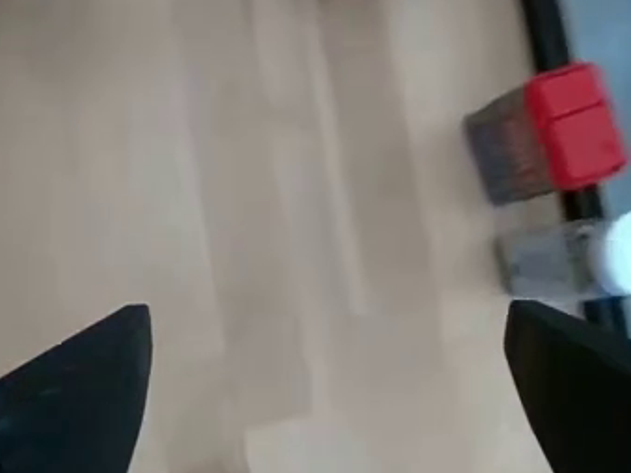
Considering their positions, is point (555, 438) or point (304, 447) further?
point (304, 447)

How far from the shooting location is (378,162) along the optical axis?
40.7 centimetres

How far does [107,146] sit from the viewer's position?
1.207 feet

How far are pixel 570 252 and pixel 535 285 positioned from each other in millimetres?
46

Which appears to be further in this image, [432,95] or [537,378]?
[432,95]

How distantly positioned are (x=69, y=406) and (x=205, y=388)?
311 millimetres

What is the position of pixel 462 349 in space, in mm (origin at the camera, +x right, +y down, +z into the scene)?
(97, 75, 410)

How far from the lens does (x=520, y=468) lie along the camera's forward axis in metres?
0.413

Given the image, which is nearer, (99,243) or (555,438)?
(555,438)

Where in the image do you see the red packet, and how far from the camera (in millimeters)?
(550, 133), 344 millimeters

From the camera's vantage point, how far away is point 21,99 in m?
0.358

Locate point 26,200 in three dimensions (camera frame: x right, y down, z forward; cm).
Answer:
(-17.5, -2.2, 35.4)

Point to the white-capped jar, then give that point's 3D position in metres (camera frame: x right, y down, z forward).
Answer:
(607, 256), at (0.147, 0.010, 0.316)

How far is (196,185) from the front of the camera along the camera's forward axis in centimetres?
37.9

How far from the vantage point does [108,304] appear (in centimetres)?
36.1

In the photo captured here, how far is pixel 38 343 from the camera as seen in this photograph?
1.147 ft

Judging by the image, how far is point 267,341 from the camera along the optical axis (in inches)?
15.00

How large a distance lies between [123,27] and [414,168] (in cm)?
21.0

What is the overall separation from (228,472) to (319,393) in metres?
0.074
